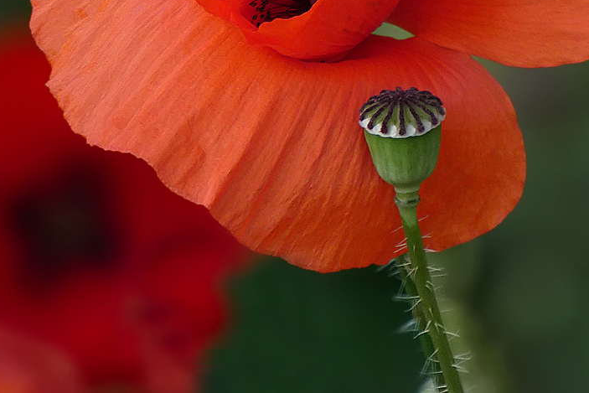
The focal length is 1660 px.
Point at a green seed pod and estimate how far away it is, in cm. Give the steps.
Position in the image: (403, 136)
Opposite edges: (399, 87), (408, 193)
Apparent span = sqrt((408 - 399)^2 + (193 - 87)^2) = 106 px
Real span ≈ 1.3 cm
Depth = focal length * real span / apparent span = 1660 * 1.3 / 106 = 20.4 cm
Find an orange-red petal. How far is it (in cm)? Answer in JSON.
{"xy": [257, 106], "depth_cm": 21.8}
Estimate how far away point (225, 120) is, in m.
0.218
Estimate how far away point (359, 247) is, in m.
0.211
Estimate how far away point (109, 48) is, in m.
0.227
